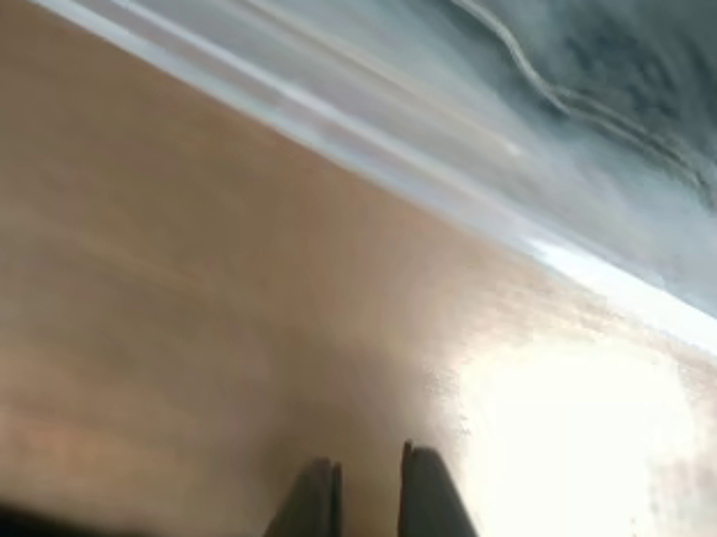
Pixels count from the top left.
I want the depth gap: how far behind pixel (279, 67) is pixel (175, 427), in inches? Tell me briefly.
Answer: Along the optical axis, pixel (175, 427) is offset behind pixel (279, 67) by 2.6 inches.
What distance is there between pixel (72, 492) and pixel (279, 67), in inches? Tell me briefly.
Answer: The direct distance between pixel (72, 492) and pixel (279, 67) works out to 8.7 inches.
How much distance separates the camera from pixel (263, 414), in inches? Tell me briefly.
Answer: The range from the camera to pixel (263, 414) is 13.0 inches.
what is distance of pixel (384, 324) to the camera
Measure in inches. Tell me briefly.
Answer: The depth of pixel (384, 324) is 12.2 inches.
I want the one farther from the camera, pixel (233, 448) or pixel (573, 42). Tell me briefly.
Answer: Between pixel (233, 448) and pixel (573, 42), the object deeper in the scene is pixel (233, 448).
